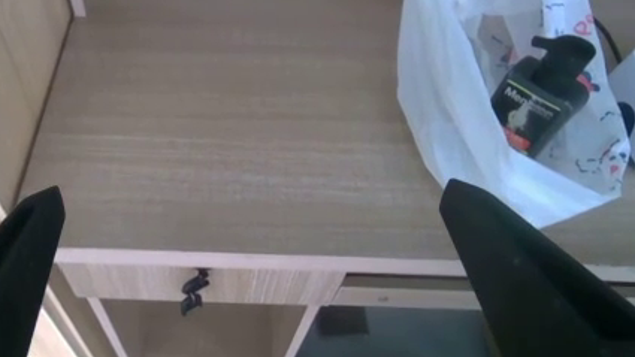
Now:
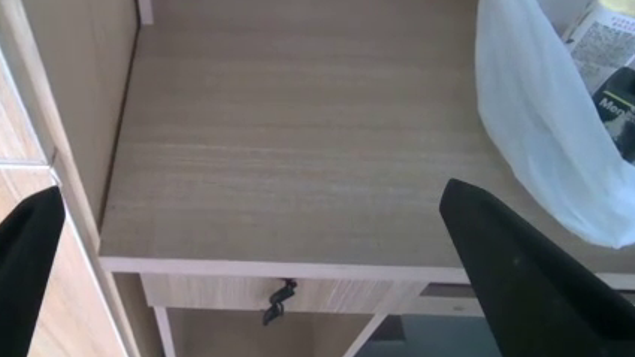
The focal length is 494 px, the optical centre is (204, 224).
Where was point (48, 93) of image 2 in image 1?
out of view
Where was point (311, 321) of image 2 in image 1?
[269, 316]
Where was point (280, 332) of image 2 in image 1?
[235, 326]
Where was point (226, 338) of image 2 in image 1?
[184, 331]
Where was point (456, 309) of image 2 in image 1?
[381, 300]
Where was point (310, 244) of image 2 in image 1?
[218, 233]
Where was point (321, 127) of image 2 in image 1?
[243, 118]
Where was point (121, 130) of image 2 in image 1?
[43, 121]
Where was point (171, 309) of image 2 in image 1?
[104, 301]
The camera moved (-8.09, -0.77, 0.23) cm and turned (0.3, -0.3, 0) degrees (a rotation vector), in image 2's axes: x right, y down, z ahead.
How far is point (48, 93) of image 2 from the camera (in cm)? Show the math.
Match in image 1: out of view, so can't triangulate
Depth by eye ≈ 31.4 cm
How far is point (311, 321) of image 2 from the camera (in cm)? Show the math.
Match in image 1: (269, 316)
Lens distortion: small
With the camera's turn undone = (269, 316) rotated by (-0.3, 0.3, 0) degrees = (272, 319)
Parallax in x = 272 - 311 = -39 px
Pixels from centre = 272 - 204 = 68 px
Depth = (focal length * move right - pixels from centre * move ahead) / parallax = (494 * (-8.09) - 68 * 0.23) / (-39) = (-3996.46 - 15.64) / (-39) = -4012.1 / (-39) = 102.9 cm
